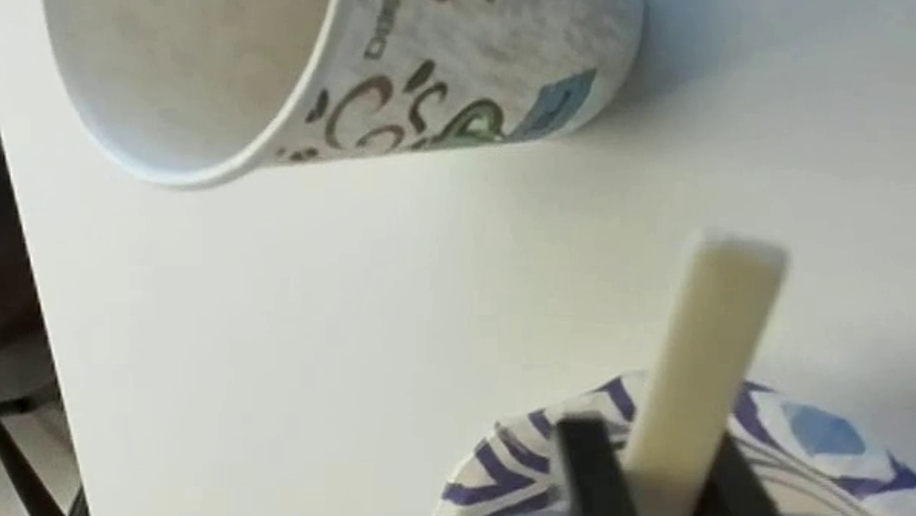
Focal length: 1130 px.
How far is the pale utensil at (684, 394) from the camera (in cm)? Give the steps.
Physical size ≈ 1.2 cm
Edge pixels: (647, 381), (731, 411)
Size in the image = √((731 - 647)² + (411 - 381)²) = 89 px
Depth = focal length · physical size / size in the image = 1130 · 1.2 / 89 = 15.2 cm
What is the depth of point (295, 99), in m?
0.183
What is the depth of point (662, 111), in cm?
26.8
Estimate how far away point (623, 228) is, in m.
0.279
